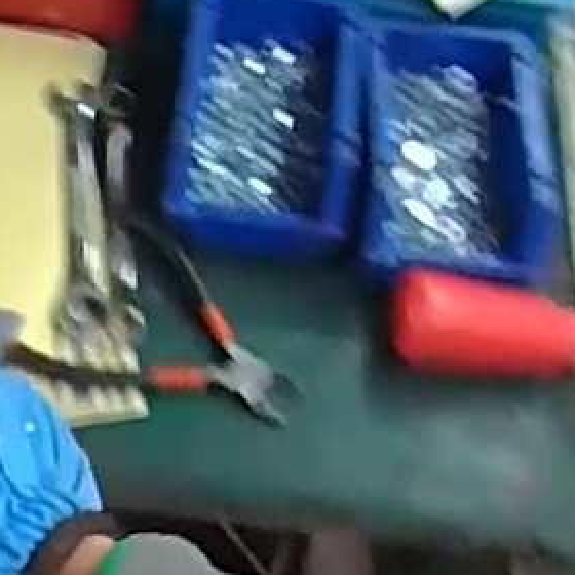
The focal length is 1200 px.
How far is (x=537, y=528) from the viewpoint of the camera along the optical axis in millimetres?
619

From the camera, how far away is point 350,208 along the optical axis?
2.205 ft

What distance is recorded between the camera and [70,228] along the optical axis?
0.682 metres

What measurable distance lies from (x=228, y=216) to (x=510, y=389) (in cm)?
18.1

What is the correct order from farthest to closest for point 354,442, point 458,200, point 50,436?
point 458,200
point 354,442
point 50,436

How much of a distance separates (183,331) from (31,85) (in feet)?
0.691

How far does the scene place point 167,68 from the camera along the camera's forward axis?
73.6 cm

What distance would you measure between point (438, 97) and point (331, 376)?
0.634ft

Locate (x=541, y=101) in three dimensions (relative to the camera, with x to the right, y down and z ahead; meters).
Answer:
(0.158, -0.116, 0.753)

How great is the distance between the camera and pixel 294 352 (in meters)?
0.675

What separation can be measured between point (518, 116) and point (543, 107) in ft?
0.087

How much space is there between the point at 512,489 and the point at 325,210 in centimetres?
17.7

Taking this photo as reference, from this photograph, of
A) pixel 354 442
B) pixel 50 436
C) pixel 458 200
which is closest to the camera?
pixel 50 436

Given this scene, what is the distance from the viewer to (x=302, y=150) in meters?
0.715

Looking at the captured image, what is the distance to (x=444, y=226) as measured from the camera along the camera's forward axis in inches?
28.03

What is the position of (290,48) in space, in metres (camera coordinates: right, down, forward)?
(0.002, -0.150, 0.746)

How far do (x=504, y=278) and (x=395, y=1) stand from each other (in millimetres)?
190

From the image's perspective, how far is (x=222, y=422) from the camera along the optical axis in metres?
0.629

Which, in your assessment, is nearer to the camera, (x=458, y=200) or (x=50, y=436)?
(x=50, y=436)

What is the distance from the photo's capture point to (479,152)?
736 mm

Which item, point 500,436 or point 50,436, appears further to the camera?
point 500,436

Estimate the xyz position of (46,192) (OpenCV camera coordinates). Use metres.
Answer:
(-0.151, -0.060, 0.743)
